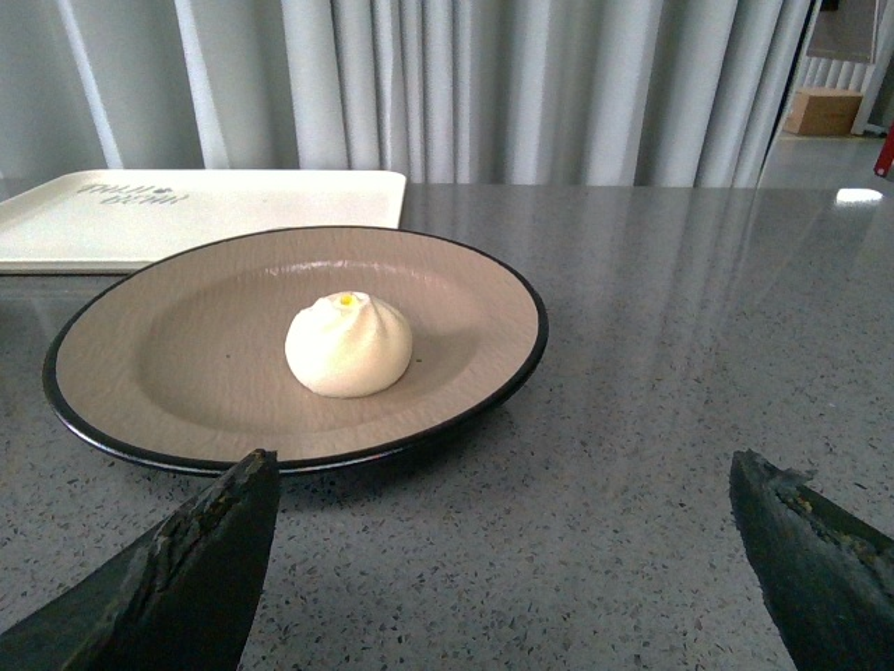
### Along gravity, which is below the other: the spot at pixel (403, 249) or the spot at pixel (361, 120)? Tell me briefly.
The spot at pixel (403, 249) is lower.

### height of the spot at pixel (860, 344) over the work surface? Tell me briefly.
Its height is 0.0 centimetres.

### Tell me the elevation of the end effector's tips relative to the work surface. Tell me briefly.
I'd estimate 10.0 centimetres.

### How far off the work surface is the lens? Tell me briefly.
It's 16.9 centimetres up.

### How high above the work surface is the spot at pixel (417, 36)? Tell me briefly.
Its height is 15.8 centimetres.

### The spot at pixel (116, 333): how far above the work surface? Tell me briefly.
Its height is 4.3 centimetres.

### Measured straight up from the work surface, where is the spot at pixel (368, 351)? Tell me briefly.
It's 4.6 centimetres up.

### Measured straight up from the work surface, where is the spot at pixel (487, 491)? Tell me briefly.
Its height is 0.0 centimetres.

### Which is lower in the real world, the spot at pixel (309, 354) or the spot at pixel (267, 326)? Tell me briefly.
The spot at pixel (267, 326) is lower.

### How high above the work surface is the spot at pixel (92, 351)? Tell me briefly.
Its height is 4.4 centimetres.

